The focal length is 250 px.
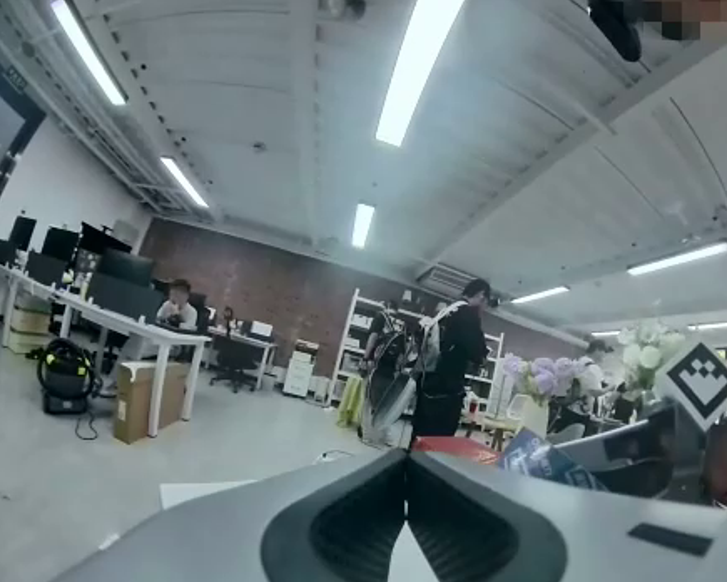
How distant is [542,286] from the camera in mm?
3857

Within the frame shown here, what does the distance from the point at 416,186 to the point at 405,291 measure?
2229 mm

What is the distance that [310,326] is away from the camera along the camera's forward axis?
4.609m

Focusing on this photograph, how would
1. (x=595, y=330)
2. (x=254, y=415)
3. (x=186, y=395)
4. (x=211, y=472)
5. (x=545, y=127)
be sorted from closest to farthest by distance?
(x=211, y=472)
(x=545, y=127)
(x=186, y=395)
(x=254, y=415)
(x=595, y=330)

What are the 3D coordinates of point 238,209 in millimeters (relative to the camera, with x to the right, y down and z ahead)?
(-2386, -1567, 4675)

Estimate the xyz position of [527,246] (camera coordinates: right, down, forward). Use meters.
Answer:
(2.282, -0.697, 3.143)

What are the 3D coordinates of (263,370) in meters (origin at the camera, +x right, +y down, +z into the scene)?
(-1.659, 1.247, 3.917)

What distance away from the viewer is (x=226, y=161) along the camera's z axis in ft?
10.647

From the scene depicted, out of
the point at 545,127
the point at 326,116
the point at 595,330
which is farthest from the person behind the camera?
the point at 595,330

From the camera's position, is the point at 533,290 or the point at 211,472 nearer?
the point at 211,472

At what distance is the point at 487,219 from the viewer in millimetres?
2674

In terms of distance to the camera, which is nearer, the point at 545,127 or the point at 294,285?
the point at 545,127

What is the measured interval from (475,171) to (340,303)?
10.661 feet

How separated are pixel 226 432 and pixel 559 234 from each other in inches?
167.43

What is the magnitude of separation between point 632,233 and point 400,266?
388.1cm

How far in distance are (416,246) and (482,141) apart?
2.416 meters

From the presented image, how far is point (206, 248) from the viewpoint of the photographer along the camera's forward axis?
4.647 metres

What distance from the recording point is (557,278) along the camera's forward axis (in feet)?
11.391

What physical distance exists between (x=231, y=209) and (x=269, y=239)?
0.977 meters

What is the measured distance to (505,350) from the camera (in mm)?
4518

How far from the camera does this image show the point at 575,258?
2.901m

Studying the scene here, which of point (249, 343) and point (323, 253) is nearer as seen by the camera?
point (249, 343)

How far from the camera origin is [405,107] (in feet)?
4.886
